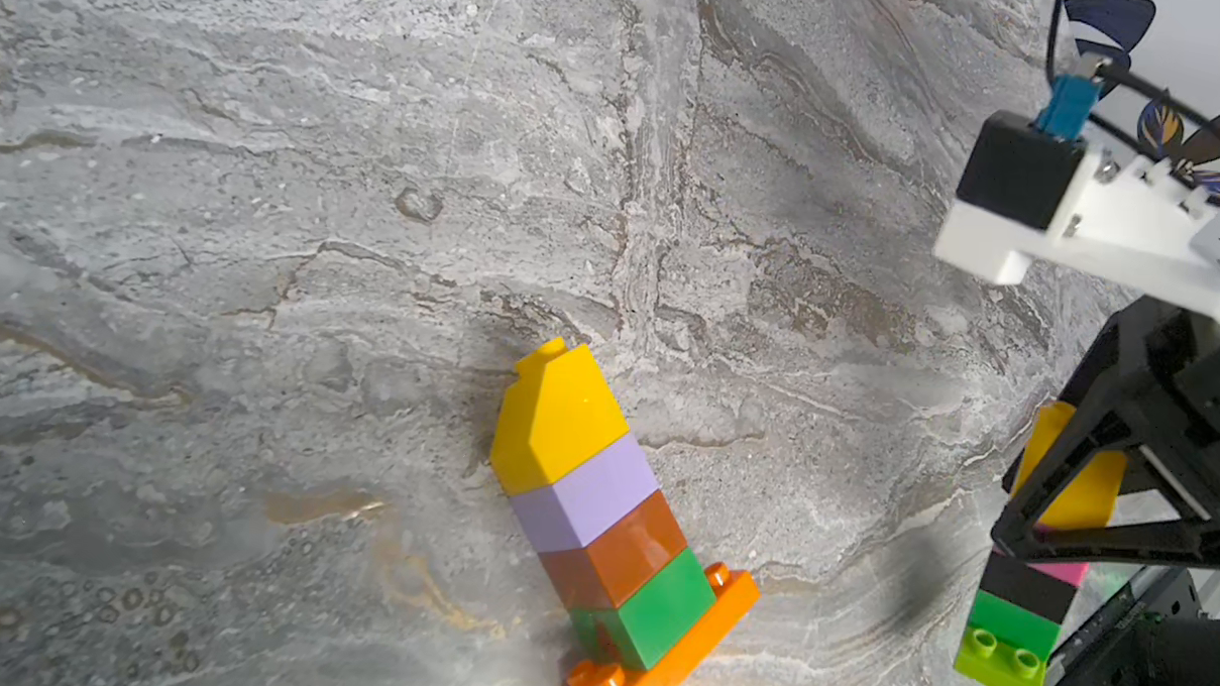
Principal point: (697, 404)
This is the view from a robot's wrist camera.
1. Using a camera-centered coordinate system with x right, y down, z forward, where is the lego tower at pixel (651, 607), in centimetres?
(-1.1, 6.3, 20.1)
